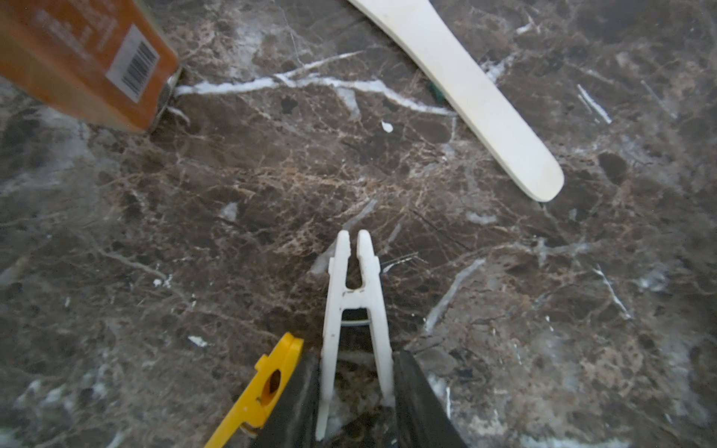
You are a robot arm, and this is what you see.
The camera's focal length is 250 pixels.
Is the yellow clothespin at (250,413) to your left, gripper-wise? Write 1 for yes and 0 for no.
1

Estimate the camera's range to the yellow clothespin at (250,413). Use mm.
86 mm

